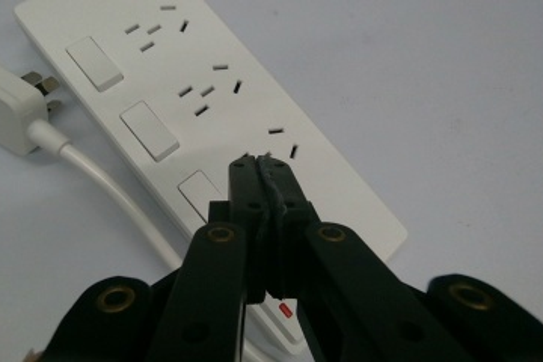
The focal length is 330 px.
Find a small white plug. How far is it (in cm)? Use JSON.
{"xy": [2, 98], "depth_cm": 13.5}
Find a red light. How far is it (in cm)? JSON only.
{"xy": [285, 309], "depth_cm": 14.2}
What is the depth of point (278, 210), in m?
0.081
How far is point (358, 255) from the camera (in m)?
0.068
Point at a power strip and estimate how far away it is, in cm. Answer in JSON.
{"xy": [190, 107], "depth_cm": 16.1}
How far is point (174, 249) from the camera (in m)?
0.152
